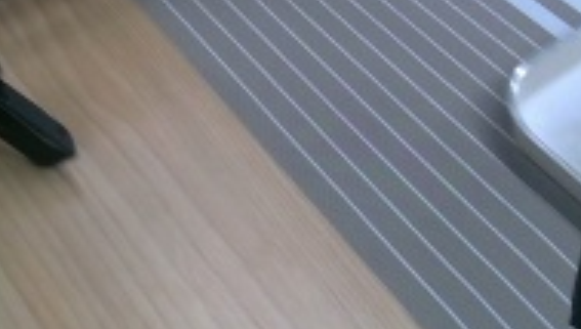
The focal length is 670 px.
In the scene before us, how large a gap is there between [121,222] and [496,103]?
0.562 ft

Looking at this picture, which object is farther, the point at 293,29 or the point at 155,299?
the point at 293,29

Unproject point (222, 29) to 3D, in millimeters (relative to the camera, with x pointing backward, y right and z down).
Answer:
(-319, -33, -65)

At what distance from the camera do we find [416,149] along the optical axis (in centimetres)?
29.1

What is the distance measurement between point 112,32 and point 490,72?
17.6 cm

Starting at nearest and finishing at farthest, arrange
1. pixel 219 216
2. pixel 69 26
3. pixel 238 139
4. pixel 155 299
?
pixel 155 299
pixel 219 216
pixel 238 139
pixel 69 26

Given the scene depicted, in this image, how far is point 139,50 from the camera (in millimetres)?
308

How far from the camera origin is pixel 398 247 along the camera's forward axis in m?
0.265

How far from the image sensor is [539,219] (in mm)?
279

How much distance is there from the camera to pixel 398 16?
0.334 metres

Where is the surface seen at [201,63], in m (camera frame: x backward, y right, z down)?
(-0.307, -0.042, -0.047)

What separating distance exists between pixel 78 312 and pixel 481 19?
0.757 ft

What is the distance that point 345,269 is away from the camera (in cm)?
25.8

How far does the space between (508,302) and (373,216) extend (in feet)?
0.185

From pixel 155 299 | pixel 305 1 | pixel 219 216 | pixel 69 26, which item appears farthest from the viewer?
pixel 305 1

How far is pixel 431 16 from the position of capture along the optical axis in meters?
0.336

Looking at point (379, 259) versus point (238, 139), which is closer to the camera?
point (379, 259)

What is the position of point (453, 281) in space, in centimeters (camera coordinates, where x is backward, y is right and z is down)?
(-26.0, 5.9, 4.3)

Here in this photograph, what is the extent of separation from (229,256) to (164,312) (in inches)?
1.28

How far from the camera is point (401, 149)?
291 mm

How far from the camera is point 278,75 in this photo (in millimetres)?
307

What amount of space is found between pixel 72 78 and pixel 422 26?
16.8 cm

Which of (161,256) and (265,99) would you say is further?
(265,99)
